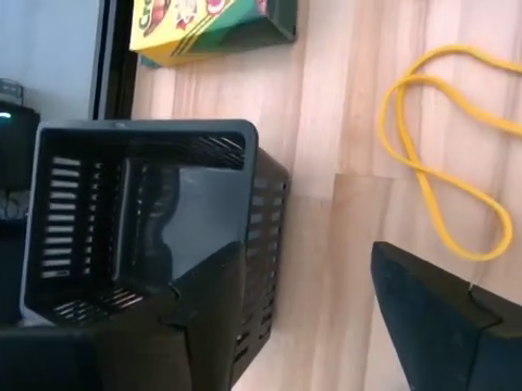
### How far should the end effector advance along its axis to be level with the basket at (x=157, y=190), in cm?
Around 12.5 centimeters to go.

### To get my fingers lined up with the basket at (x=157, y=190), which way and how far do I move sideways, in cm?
Looks like 9.2 centimeters to the left.

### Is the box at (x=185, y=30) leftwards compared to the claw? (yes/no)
Yes.

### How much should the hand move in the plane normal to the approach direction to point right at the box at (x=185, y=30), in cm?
Move the gripper 6.1 centimeters to the left and 7.6 centimeters up.

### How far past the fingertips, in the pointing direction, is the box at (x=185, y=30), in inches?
Roughly 4.4 inches ahead of the tips.

